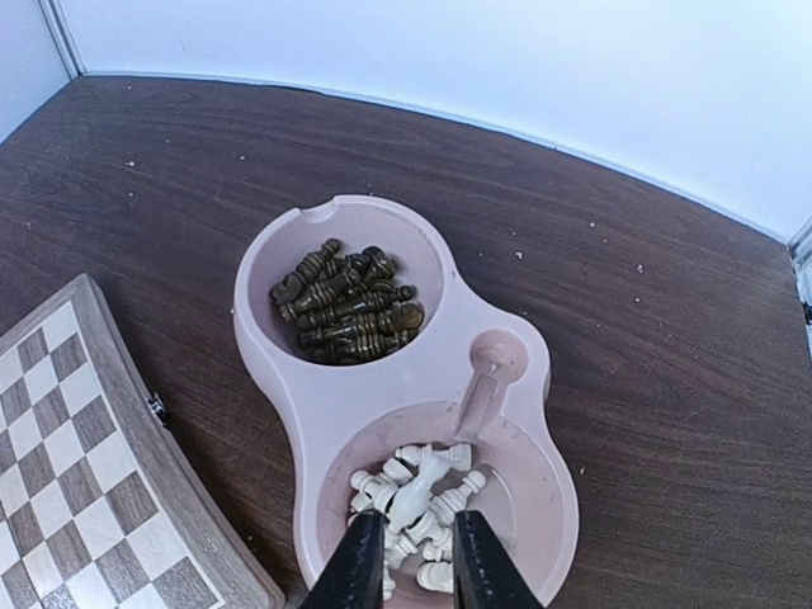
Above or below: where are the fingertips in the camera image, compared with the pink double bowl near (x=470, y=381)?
Below.

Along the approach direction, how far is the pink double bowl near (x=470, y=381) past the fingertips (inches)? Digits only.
5.0

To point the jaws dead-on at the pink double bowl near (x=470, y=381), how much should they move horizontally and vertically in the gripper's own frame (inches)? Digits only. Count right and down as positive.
(1.1, 1.7)

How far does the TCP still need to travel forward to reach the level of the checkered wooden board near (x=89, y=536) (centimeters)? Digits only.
4.6

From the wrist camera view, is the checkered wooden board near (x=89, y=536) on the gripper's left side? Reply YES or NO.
YES.

